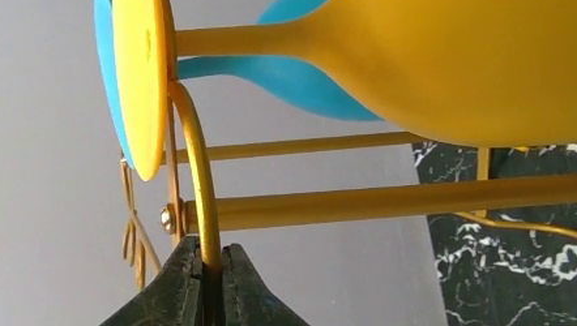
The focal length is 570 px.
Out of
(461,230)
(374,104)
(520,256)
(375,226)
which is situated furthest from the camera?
(375,226)

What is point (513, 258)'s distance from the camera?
1.685 ft

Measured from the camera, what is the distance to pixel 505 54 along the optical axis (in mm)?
170

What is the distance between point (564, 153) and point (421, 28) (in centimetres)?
34.8

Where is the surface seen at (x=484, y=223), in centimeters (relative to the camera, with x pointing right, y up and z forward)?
(18.1, -5.7, 54.8)

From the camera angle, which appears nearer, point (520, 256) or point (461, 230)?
point (520, 256)

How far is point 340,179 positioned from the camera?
25.17 inches

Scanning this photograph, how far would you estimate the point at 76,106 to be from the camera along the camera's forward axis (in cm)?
57.4

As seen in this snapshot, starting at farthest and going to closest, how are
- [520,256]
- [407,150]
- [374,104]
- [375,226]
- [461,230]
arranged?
[407,150] > [375,226] > [461,230] > [520,256] > [374,104]

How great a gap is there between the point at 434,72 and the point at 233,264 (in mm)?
86

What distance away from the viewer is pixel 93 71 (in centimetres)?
59.2

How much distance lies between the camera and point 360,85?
0.172 meters

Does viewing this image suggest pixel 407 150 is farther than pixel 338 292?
Yes

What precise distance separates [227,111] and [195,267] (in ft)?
1.718

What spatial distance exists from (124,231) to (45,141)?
0.124m

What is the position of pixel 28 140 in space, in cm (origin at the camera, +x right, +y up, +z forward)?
(-26.5, 2.4, 54.7)

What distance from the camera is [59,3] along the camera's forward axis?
60.5 centimetres

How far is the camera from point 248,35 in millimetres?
161

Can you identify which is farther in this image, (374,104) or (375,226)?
(375,226)

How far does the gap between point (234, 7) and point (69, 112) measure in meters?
0.236

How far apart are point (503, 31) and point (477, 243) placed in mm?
427

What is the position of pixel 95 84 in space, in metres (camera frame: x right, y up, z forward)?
(-0.207, 0.085, 0.588)

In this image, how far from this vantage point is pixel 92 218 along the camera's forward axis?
0.541 m
